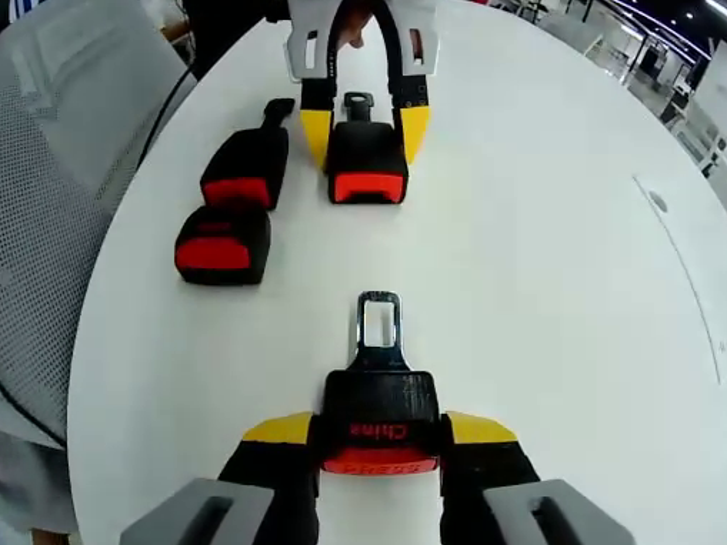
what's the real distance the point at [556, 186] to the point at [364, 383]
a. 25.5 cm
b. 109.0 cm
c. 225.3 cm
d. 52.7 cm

a

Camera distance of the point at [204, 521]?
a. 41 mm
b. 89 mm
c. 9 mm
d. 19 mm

a

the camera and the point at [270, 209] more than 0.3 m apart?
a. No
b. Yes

a

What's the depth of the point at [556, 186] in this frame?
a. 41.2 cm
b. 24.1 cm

b

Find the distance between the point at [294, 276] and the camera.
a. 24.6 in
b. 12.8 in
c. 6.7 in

c

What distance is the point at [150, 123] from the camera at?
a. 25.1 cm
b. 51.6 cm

a

